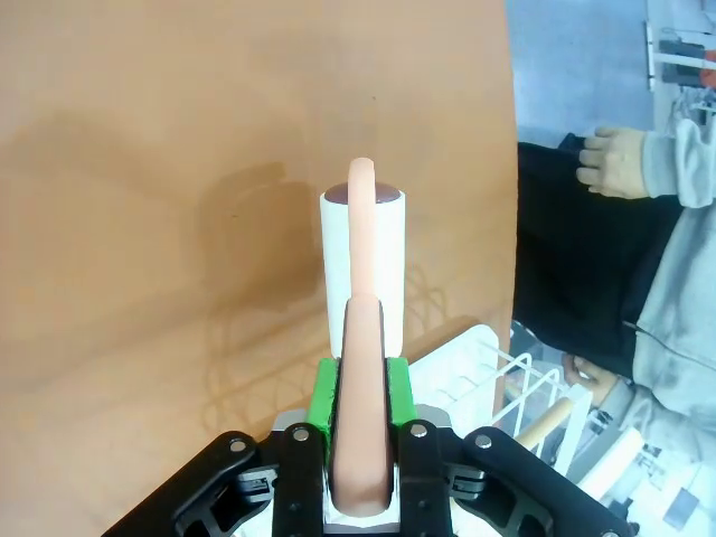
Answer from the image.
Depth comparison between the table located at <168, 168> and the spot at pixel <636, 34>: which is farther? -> spot at pixel <636, 34>
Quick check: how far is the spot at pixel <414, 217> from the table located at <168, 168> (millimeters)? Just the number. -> 175
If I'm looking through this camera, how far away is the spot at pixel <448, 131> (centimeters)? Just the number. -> 28.5
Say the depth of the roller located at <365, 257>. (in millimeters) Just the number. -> 167
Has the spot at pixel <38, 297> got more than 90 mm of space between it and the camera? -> Yes.
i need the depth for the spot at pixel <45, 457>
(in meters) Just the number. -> 0.203
